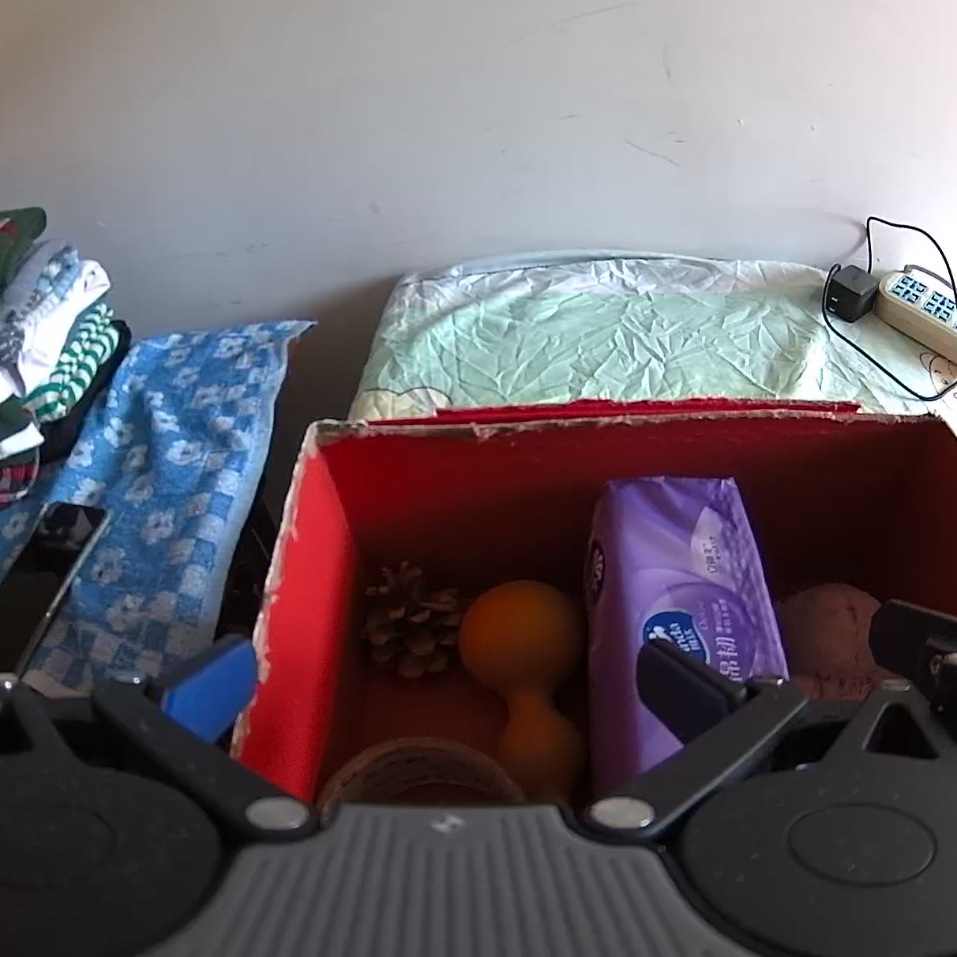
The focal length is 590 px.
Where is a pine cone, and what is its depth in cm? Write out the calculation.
Pixel: (410, 624)
Endpoints: (407, 677), (417, 567)
Apparent size = sqrt((417 - 407)^2 + (677 - 567)^2) = 110 px
Real size: about 5.2 cm
Depth = focal length * real size / apparent size = 590 * 5.2 / 110 = 27.9 cm
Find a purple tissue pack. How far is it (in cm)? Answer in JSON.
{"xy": [673, 557], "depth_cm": 20.5}
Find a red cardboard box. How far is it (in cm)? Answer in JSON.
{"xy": [884, 506], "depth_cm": 24.2}
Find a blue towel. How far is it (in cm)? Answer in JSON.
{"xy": [174, 453], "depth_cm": 43.8}
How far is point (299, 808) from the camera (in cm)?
6.1
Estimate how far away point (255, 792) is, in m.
0.063
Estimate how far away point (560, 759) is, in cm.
21.8
